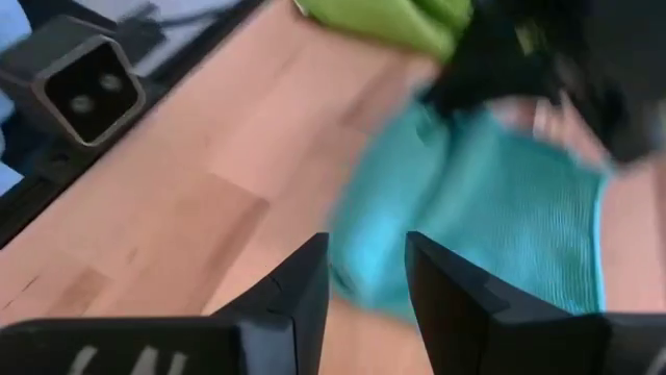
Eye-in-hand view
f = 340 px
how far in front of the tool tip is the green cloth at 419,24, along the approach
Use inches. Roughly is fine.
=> 7 inches
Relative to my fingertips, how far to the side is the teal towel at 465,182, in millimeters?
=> 65 millimeters to the right
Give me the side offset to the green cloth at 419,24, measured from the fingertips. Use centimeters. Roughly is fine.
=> 5 centimeters to the right
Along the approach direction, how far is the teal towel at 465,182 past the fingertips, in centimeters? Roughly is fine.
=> 9 centimeters
